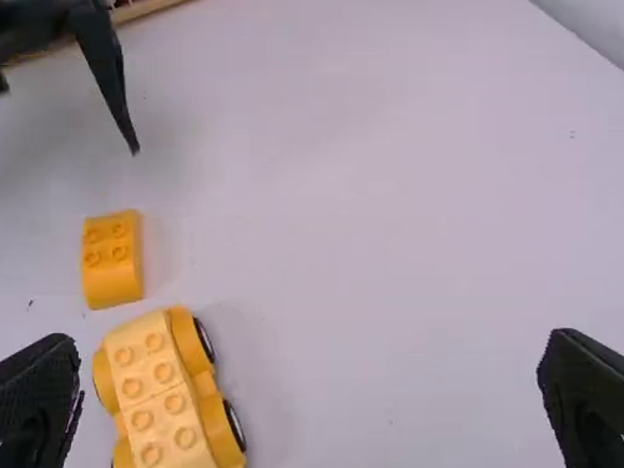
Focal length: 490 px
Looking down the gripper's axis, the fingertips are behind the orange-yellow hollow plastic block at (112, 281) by 16.3 cm.
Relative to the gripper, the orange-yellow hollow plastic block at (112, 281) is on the left.
